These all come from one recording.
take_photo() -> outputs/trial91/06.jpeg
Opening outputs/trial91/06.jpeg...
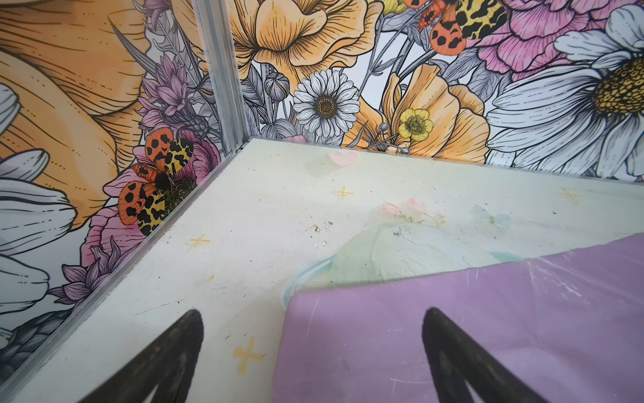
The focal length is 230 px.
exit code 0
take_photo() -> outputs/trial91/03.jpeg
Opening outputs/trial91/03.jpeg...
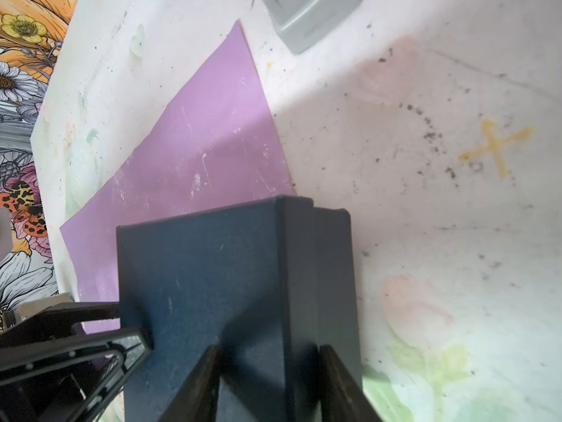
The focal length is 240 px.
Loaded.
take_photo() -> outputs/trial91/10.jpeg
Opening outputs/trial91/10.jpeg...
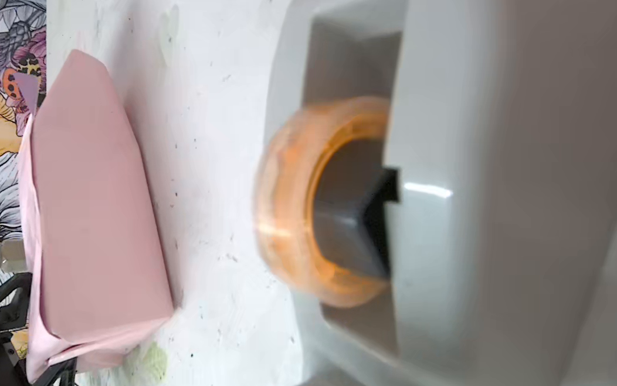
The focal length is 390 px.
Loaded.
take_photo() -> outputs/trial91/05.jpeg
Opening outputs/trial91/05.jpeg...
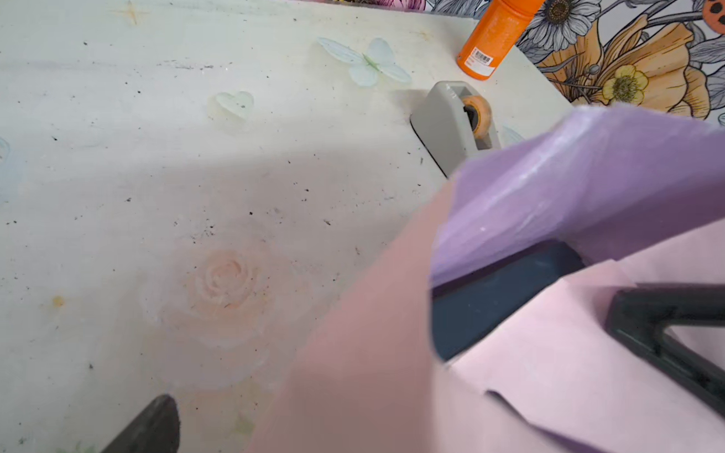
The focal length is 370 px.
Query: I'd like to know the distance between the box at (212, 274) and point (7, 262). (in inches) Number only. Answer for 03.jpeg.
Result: 32.3
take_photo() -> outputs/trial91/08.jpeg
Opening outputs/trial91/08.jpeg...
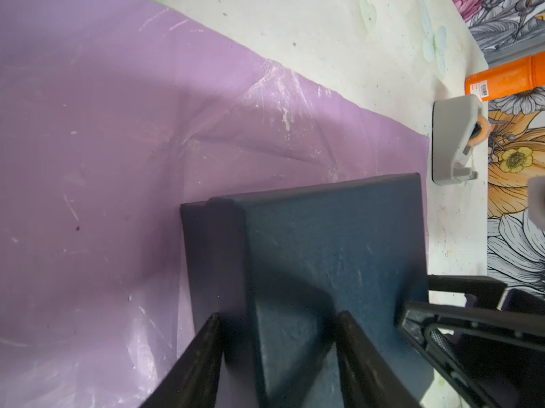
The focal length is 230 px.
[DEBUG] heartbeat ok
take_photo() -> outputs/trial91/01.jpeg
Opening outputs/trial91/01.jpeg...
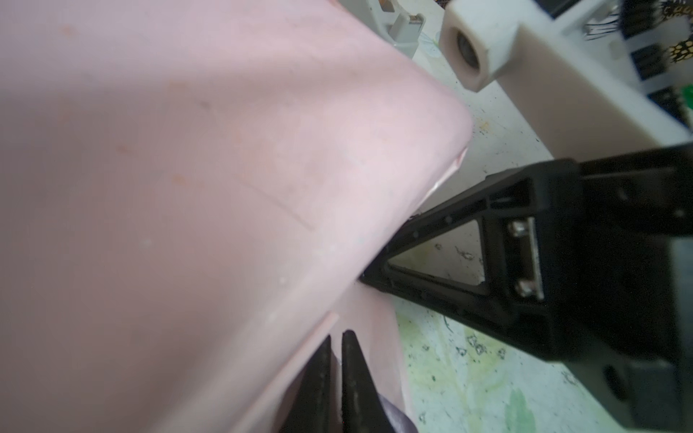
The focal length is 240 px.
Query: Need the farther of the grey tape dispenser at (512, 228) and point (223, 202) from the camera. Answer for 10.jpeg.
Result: point (223, 202)
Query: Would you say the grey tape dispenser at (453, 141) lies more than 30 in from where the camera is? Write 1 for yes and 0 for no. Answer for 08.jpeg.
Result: 0
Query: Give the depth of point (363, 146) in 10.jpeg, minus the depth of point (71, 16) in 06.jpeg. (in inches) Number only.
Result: -5.3
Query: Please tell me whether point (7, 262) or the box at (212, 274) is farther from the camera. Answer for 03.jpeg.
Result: point (7, 262)
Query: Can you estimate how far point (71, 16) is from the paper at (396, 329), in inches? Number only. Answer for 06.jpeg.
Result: 15.8
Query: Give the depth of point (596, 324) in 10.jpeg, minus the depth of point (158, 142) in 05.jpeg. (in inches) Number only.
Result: -6.5
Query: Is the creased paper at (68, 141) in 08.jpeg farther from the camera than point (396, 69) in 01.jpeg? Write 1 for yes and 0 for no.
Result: 1
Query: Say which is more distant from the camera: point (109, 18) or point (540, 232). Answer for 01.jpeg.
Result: point (540, 232)
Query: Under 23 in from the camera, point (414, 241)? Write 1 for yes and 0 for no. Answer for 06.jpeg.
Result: 1
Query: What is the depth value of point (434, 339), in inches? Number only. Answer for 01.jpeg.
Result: 4.9
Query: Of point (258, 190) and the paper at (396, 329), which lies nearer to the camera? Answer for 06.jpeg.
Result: paper at (396, 329)
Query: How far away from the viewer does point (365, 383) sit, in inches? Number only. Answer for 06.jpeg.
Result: 6.6
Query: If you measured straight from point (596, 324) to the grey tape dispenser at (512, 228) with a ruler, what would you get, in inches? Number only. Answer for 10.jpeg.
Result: 1.6
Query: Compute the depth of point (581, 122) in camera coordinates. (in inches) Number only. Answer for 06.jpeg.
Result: 13.9
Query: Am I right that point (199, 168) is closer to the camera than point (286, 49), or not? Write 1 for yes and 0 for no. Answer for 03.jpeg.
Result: 0
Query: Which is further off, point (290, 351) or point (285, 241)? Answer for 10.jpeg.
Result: point (290, 351)
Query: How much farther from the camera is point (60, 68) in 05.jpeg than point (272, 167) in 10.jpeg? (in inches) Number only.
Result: 7.1
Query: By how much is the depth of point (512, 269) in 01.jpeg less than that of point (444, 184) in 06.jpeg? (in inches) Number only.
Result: 10.0
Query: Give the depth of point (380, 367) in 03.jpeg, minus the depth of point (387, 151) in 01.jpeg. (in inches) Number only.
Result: 3.8
